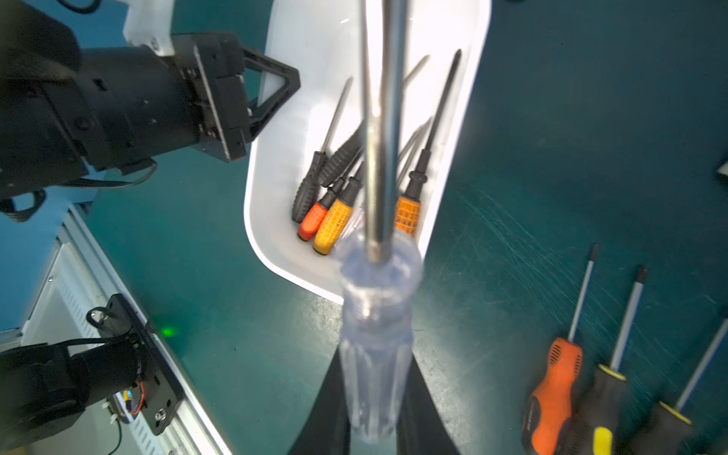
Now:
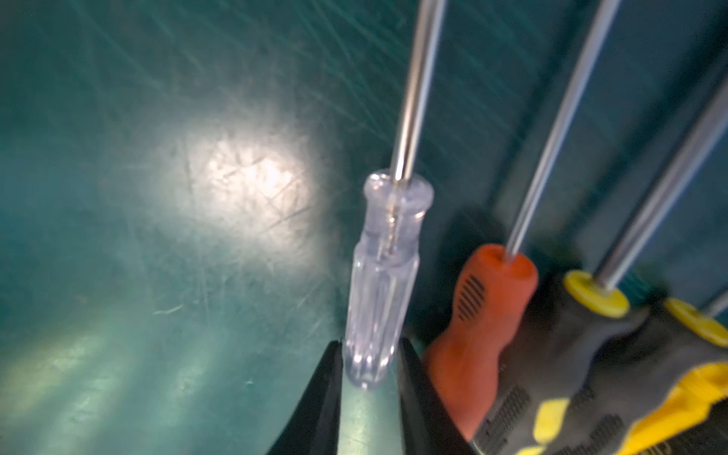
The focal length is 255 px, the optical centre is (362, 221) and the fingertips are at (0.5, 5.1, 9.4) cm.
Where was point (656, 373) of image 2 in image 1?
[659, 435]
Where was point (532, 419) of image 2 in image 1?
[591, 439]
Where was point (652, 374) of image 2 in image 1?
[657, 436]
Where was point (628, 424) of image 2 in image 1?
out of view
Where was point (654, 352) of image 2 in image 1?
[656, 424]
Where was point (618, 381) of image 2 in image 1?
[644, 442]
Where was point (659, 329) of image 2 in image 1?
[658, 414]
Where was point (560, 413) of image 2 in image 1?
[608, 441]
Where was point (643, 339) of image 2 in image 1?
[652, 418]
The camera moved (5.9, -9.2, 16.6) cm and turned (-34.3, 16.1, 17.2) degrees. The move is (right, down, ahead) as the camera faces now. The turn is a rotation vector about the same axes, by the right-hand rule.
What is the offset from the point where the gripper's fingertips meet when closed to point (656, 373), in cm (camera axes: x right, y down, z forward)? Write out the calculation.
Same point in image 1: (659, 435)
Lens distortion: small, but non-square pixels can throw off triangulation
Estimated depth ≈ 7.5 cm
Right of the camera ≈ 8.7 cm
Down from the camera ≈ 4.2 cm
From the fingertips = (right, down, depth) - fingertips = (8.7, 4.2, 7.5) - (0.5, 5.1, 9.4) = (8.2, -0.9, -1.9) cm
Between the fingers? no
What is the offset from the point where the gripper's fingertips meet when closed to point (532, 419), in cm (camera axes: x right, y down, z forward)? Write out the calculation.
Same point in image 1: (591, 439)
Lens distortion: small
Without the rotation = (591, 439) rotated by (34.3, -16.1, -17.2) degrees = (476, 194)
Disparity in y = 194 - 419 = -225 px
Pixels from centre = 194 - 221 = -27 px
Depth = (focal length * move down - pixels from centre * move ahead) / disparity = (255 * (-9.2) - (-27) * 16.6) / (-225) = (-2346 - (-448.2)) / (-225) = -1897.8 / (-225) = 8.4 cm
Right of the camera ≈ 5.6 cm
Down from the camera ≈ 6.1 cm
From the fingertips = (right, down, depth) - fingertips = (5.6, 6.1, 8.4) - (0.5, 5.1, 9.4) = (5.1, 1.0, -1.0) cm
Between the fingers? no
